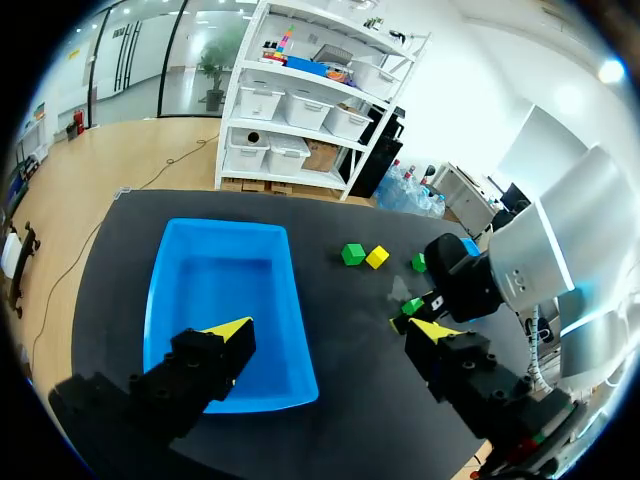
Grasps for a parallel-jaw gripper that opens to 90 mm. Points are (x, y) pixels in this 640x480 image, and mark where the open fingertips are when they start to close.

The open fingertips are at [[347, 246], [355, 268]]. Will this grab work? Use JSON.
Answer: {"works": true}

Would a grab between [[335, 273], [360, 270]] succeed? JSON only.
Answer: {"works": false, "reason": "misses"}

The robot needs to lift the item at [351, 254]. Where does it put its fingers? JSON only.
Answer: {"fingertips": [[339, 246], [351, 269]]}

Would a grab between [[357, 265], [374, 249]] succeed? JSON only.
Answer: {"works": false, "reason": "blocked"}

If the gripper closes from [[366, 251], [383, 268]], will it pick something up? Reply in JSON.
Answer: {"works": true}

